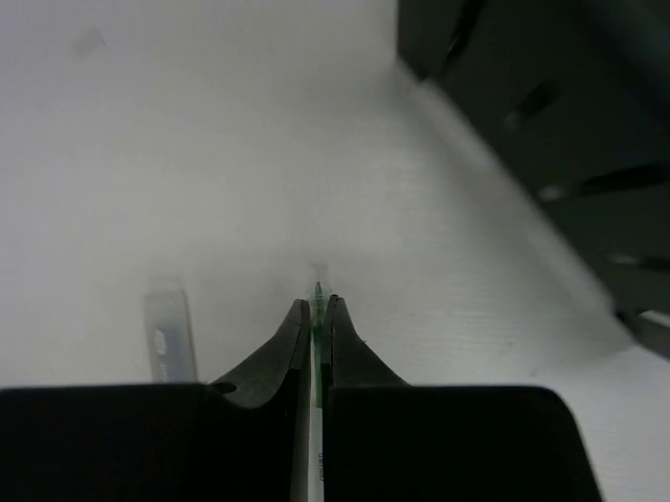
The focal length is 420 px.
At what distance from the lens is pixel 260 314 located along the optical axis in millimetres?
229

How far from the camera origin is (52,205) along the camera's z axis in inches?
9.49

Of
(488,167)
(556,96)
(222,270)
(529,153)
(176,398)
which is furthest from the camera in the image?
(222,270)

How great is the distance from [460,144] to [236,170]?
119 millimetres

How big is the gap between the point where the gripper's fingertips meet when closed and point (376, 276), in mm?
75

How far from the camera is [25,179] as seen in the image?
24.2 cm

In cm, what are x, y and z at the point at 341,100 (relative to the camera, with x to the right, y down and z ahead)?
(0.2, -8.0, 21.6)

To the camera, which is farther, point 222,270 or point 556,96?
point 222,270

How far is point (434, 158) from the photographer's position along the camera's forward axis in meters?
0.21

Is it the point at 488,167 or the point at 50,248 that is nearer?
the point at 488,167

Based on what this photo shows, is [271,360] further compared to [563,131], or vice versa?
[563,131]

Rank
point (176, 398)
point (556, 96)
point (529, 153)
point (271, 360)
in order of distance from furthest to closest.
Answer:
point (529, 153) → point (556, 96) → point (271, 360) → point (176, 398)

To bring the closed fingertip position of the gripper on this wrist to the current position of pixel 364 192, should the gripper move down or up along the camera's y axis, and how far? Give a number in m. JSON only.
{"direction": "up", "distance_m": 0.051}

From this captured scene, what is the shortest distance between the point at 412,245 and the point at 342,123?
0.07m

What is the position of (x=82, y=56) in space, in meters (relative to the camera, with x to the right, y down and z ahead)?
(-0.145, -0.113, 0.233)

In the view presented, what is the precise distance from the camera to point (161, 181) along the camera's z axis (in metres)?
0.23

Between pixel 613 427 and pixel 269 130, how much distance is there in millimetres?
236

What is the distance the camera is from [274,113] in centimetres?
22.1

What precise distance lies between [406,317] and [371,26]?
152 mm

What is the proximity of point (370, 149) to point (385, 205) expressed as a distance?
0.100ft

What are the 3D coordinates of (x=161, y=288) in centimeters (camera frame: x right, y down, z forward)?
(-10.0, 1.9, 23.5)

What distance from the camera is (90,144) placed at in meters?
0.24

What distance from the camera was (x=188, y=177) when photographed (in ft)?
0.75

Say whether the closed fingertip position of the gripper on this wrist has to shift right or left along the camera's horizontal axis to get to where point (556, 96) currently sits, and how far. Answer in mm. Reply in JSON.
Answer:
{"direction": "right", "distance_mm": 67}

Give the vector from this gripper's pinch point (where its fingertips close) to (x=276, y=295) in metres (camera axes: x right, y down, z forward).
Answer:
(-0.028, 0.003, 0.078)

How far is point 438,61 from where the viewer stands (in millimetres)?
170

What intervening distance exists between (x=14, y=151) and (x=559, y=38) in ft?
0.93
